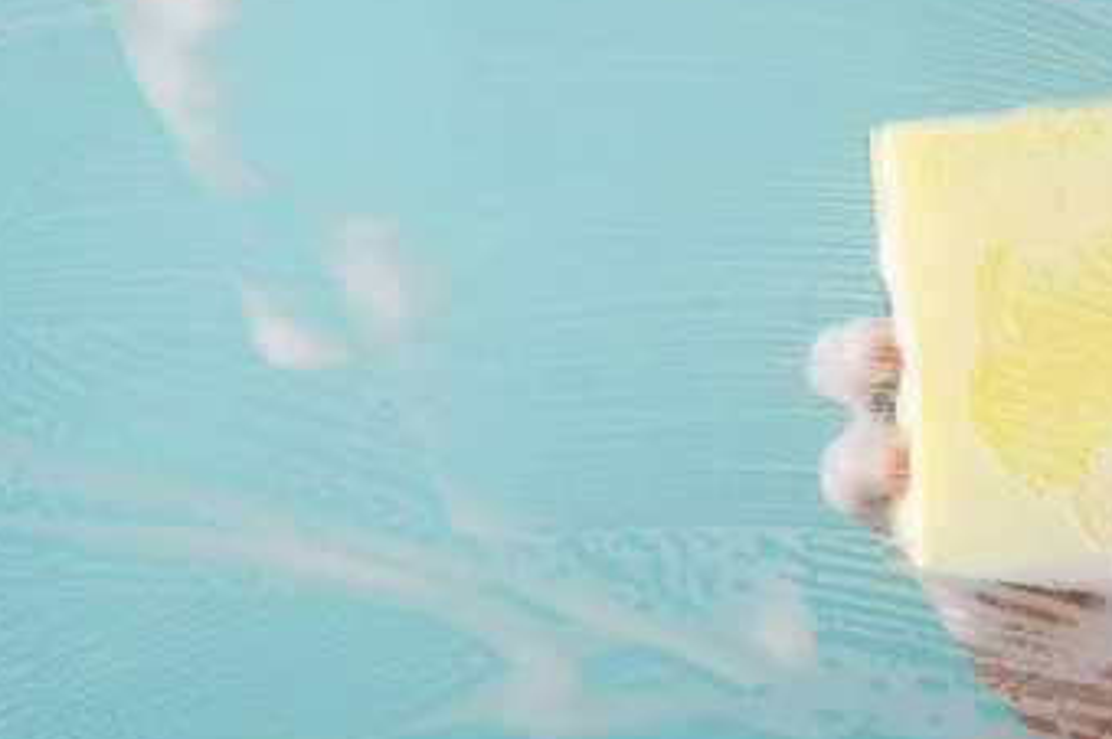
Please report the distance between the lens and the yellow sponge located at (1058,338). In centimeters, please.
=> 59.5 centimeters
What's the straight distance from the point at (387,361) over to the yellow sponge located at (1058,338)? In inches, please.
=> 7.5 inches
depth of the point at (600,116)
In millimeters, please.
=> 645 millimeters
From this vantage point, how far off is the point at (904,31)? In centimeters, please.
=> 65.0 centimeters
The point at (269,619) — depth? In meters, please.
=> 0.647 meters
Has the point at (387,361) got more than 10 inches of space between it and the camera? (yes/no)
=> yes
